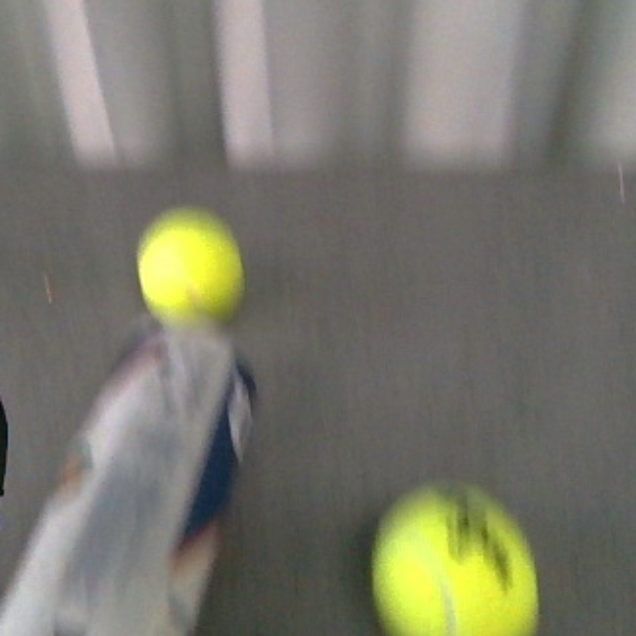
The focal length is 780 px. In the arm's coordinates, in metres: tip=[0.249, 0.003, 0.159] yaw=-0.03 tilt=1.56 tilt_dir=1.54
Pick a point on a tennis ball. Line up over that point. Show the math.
Tennis ball: at (453, 558)
Where the gripper would land: below the image
Gap right in the image: about 0.061 m
Gap up in the image: about 0.129 m
Image right, in the arm's axes = (cos(yaw), sin(yaw)) = (cos(-0.03), sin(-0.03)) = (1.000, -0.030)
Image up, in the arm's axes = (-sin(yaw), cos(yaw)) = (0.030, 1.000)
Move = gap right * image right + gap up * image up = 0.061 * (1.000, -0.030) + 0.129 * (0.030, 1.000) = (0.065, 0.127) m
Goal = tip + move = (0.249, 0.003) + (0.065, 0.127) = (0.314, 0.130) m
Distance to move = sqrt(0.065^2 + 0.127^2) = 0.143 m
Lined up to begin with (within 0.02 m)? 0.143 >= 0.02, so no
